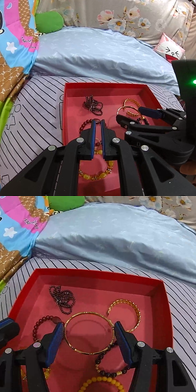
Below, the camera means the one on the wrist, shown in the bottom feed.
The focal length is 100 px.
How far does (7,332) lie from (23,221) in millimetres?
521

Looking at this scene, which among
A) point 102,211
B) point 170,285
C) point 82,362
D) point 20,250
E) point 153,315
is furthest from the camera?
point 102,211

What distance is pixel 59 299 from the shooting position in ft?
0.58

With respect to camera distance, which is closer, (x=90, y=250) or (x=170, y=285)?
(x=170, y=285)

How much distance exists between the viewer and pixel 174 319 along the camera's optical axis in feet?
0.52

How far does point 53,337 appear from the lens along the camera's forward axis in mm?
82

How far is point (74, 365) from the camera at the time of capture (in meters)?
0.12

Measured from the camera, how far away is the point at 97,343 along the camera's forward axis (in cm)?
14.4

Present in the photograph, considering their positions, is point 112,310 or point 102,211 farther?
point 102,211

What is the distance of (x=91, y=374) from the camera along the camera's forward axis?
0.383ft

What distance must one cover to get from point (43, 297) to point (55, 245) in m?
0.22

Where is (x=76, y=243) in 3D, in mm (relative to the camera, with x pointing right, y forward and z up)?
(-67, 305, 164)

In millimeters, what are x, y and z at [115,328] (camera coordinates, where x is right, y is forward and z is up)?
(21, 114, -39)

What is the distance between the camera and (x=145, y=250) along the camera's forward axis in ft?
0.86

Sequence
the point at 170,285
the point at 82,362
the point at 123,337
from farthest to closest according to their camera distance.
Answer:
the point at 170,285
the point at 82,362
the point at 123,337

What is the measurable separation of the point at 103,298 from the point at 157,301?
0.10 metres

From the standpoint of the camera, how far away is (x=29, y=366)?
44mm

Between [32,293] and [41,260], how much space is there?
0.15m

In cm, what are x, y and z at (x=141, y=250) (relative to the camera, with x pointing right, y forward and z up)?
(12.8, 26.9, 12.7)

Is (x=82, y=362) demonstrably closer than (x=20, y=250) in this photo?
Yes

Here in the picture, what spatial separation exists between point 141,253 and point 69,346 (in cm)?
29.8

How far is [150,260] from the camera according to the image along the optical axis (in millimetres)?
279

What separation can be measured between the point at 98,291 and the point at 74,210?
77.0 centimetres
